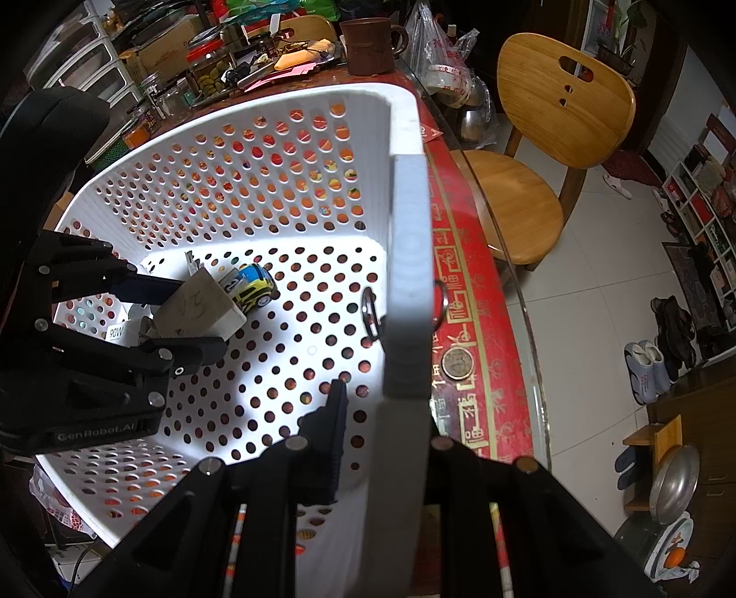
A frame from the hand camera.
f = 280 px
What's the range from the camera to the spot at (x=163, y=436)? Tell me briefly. About 18.4 cm.
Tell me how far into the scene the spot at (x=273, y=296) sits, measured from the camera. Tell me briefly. The depth is 21.3 cm.
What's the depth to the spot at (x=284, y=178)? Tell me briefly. Estimated at 18.6 cm.
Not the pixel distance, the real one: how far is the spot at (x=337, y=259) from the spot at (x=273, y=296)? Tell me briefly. approx 5.7 cm
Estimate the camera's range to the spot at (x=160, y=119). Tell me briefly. The depth is 45.1 cm.
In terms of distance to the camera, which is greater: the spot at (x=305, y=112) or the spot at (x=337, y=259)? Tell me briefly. It's the spot at (x=337, y=259).
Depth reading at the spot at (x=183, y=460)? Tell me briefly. Close to 16.4 cm.
